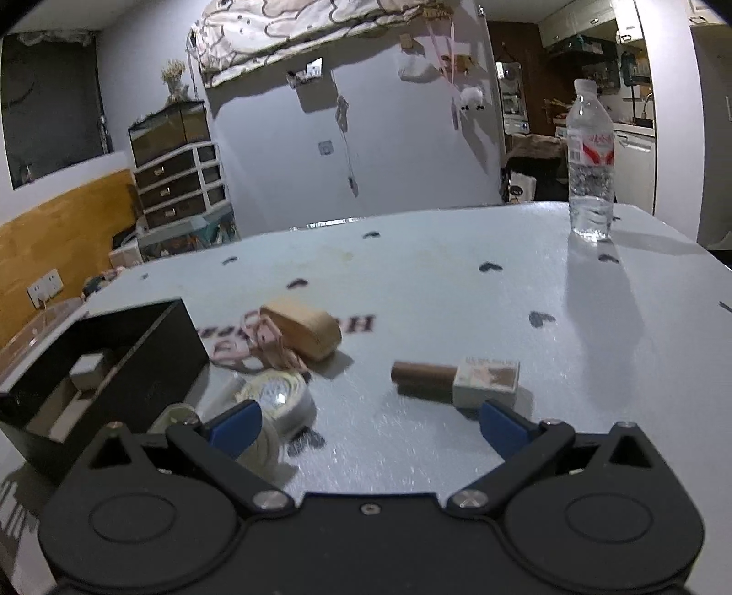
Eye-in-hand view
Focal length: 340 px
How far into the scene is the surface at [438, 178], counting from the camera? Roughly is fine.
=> Close to 121 centimetres.
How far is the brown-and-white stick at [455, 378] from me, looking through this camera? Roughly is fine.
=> It's about 20 centimetres away.
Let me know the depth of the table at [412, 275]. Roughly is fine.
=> Maybe 39 centimetres.
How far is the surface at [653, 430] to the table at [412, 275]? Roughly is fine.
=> Around 29 centimetres, point to point.
